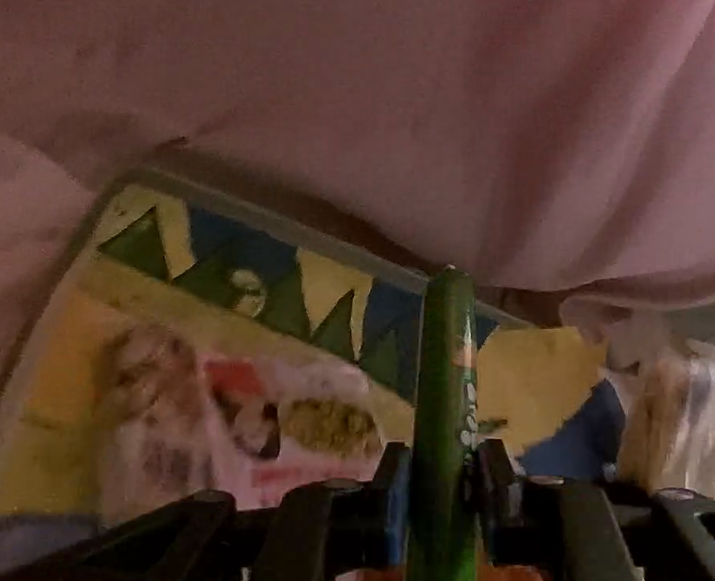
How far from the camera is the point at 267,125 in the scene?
0.448 m

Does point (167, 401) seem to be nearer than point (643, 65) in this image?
Yes

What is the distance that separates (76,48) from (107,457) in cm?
36.5

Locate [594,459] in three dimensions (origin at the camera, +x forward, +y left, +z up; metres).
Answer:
(0.361, -0.155, -0.112)

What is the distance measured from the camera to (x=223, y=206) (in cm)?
36.5

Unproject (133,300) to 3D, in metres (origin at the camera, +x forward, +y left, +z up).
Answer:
(0.305, 0.120, -0.005)

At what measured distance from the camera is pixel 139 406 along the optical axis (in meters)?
0.214

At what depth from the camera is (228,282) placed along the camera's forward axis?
355mm

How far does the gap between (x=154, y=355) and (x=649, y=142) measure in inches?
15.35

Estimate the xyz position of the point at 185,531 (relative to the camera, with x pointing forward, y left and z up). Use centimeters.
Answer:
(8.7, 2.8, -3.7)

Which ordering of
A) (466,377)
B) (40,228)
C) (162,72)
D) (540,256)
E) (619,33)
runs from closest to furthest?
(466,377)
(40,228)
(619,33)
(162,72)
(540,256)

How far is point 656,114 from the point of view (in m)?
0.409

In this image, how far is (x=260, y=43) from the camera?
0.441 metres

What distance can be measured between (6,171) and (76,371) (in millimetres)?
130

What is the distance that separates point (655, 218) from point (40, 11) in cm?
53.9

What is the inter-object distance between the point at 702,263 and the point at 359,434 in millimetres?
364

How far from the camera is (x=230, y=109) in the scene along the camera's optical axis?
1.458 ft

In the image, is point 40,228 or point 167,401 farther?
point 40,228

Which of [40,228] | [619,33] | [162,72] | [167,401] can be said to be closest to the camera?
[167,401]

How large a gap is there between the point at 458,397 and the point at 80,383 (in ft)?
0.593

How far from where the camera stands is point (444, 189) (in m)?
0.467

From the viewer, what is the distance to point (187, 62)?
0.437 m

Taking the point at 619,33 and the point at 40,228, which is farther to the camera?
the point at 619,33
